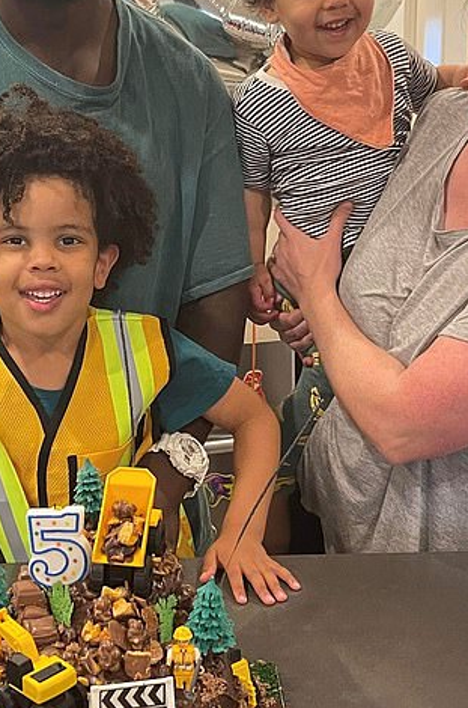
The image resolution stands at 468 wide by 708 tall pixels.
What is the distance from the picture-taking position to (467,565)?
51.7 inches

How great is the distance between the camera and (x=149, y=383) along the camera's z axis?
130 centimetres

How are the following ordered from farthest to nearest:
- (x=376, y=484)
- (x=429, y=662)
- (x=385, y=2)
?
1. (x=385, y=2)
2. (x=376, y=484)
3. (x=429, y=662)

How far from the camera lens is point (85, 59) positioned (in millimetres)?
1298

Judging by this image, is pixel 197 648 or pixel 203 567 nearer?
pixel 197 648

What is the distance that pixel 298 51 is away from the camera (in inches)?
58.4

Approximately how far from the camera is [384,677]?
113 cm

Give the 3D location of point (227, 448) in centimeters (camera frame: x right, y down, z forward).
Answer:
(-1, 15, 169)

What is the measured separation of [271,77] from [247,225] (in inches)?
8.5

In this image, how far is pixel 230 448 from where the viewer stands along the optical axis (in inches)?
67.2

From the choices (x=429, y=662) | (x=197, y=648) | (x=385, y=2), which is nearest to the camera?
(x=197, y=648)

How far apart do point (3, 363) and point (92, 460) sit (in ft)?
0.51

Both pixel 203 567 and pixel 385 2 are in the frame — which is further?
pixel 385 2

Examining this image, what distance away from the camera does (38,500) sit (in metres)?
1.27

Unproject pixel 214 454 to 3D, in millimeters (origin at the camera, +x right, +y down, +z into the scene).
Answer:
(-31, 156, 1702)

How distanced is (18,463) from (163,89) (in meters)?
0.50

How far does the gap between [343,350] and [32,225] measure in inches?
16.7

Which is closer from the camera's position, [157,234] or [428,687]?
[428,687]

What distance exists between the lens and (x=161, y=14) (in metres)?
1.81

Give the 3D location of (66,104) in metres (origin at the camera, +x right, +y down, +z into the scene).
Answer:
(-0.21, -0.31, 1.29)

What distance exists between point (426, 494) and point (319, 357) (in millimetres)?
220

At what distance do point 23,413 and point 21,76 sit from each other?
407 millimetres

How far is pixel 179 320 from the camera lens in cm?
143
